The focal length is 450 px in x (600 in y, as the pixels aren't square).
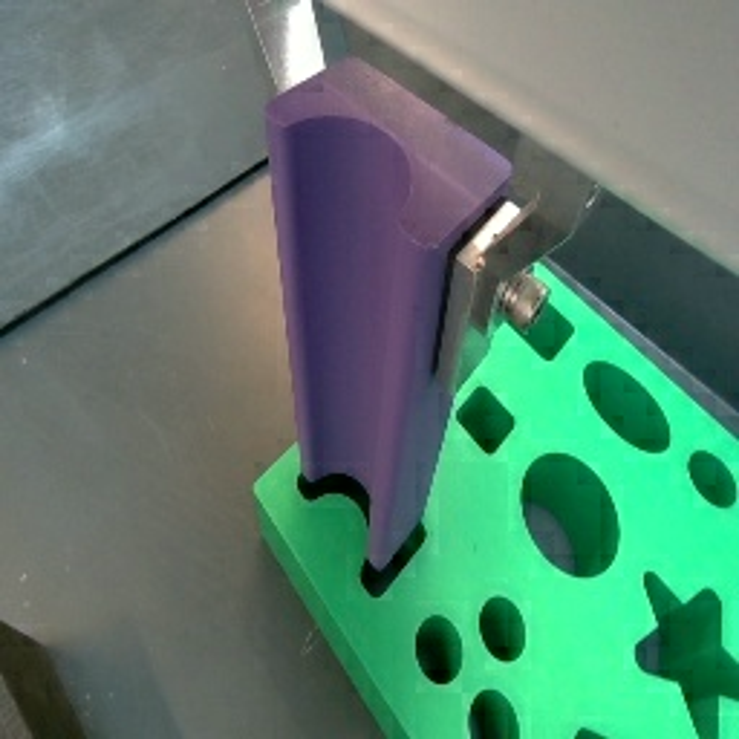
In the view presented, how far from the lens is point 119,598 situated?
0.811 ft

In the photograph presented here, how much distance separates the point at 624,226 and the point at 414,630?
0.291 m

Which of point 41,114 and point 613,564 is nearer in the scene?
point 613,564

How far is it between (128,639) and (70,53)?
0.318 meters

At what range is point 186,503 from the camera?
0.901 ft

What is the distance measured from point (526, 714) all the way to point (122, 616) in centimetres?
20.9

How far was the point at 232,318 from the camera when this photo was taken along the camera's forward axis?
0.340 metres

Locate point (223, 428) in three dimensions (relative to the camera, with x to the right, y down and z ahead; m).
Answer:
(-0.091, 0.030, 0.299)

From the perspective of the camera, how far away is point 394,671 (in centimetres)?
19.7

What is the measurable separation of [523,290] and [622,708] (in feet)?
0.572

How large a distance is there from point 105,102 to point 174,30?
78mm

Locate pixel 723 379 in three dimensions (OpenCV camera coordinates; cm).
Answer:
(27.4, 0.6, 33.7)

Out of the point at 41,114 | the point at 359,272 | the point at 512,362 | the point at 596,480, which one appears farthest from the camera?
the point at 41,114

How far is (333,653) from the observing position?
24.4 centimetres

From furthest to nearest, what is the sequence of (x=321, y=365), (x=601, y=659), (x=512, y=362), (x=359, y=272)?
(x=512, y=362)
(x=601, y=659)
(x=321, y=365)
(x=359, y=272)

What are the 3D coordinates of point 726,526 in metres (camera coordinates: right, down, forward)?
(0.197, 0.064, 0.241)

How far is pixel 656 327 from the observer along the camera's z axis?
1.171 ft

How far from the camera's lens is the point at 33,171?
1.062ft

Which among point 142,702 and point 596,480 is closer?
point 142,702

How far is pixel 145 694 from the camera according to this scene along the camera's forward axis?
0.228 meters

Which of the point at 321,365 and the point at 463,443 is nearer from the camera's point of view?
the point at 321,365

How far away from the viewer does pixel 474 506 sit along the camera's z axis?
0.235m

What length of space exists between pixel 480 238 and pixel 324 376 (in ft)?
0.285
